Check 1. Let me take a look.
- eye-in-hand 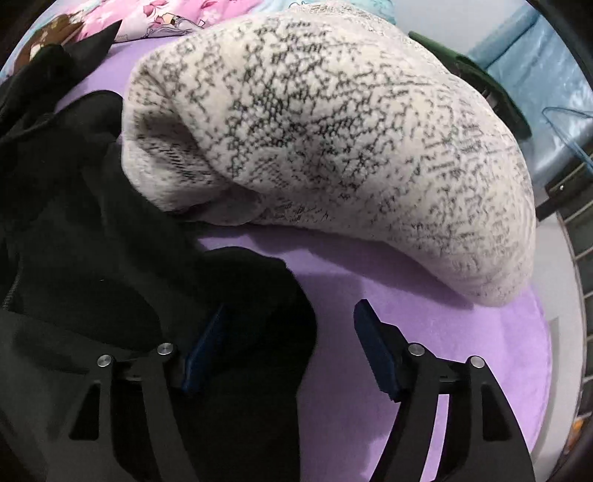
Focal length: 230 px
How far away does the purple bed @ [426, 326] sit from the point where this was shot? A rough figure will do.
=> 13 centimetres
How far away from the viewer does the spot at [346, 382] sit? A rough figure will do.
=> 11 centimetres
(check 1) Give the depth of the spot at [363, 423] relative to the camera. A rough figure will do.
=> 10 centimetres
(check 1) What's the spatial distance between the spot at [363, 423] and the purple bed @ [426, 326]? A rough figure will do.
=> 7 centimetres
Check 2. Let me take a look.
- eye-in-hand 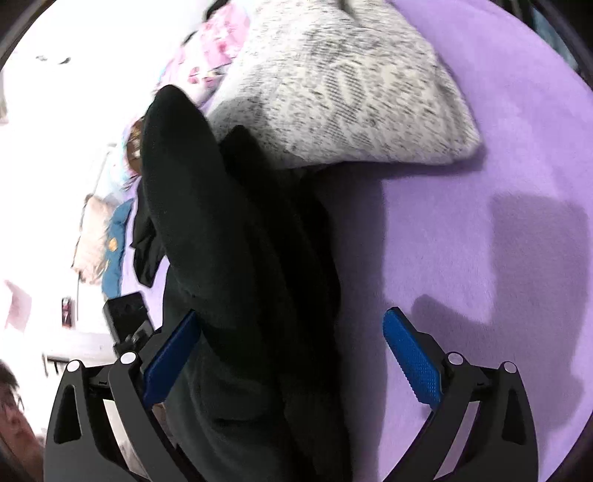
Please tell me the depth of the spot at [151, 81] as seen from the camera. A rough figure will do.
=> 71 centimetres
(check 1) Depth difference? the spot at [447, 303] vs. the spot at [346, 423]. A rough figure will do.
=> 3 centimetres
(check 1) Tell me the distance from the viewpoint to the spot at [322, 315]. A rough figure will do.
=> 13 centimetres
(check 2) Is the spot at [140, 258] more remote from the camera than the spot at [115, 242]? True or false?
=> False
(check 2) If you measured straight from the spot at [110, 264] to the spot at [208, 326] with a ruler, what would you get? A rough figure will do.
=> 145 centimetres
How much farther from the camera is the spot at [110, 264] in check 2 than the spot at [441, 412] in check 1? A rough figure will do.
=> 98 centimetres
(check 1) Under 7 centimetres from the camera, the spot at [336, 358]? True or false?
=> False
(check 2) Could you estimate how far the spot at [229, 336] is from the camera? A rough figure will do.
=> 10 centimetres
